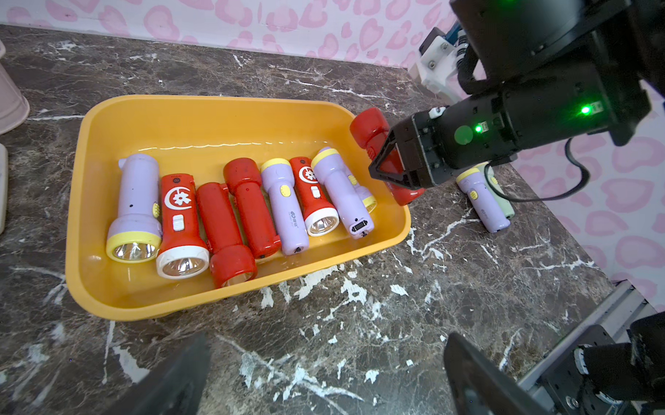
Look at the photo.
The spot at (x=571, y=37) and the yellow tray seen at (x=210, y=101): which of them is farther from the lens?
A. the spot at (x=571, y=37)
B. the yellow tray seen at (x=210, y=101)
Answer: B
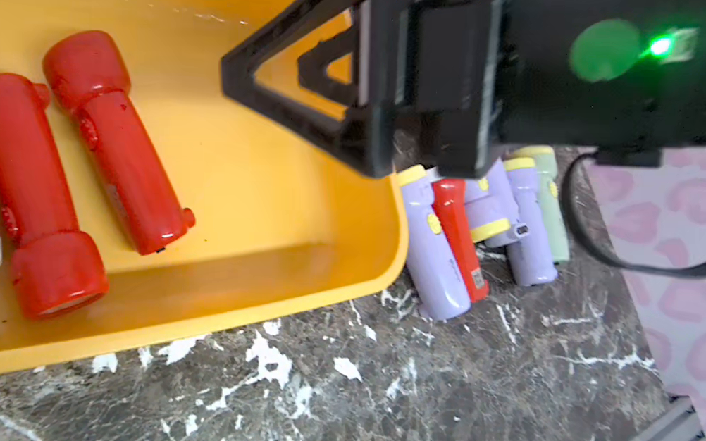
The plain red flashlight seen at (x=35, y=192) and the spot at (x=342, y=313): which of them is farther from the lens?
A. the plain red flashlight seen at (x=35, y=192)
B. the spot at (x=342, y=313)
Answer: B
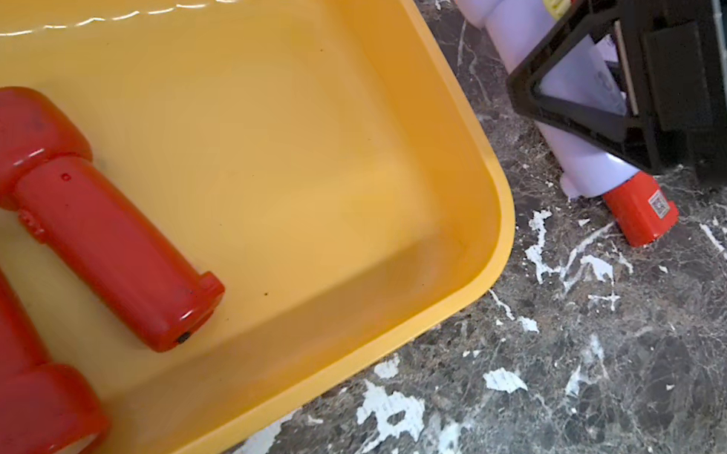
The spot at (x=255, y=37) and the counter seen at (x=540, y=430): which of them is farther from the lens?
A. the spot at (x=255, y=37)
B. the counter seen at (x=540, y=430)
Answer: A
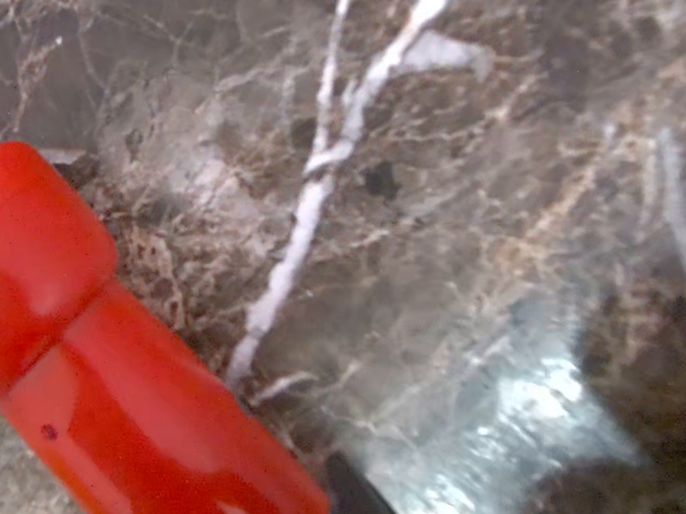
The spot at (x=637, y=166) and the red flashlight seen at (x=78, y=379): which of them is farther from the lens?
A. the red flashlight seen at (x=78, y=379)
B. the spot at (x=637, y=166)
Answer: B
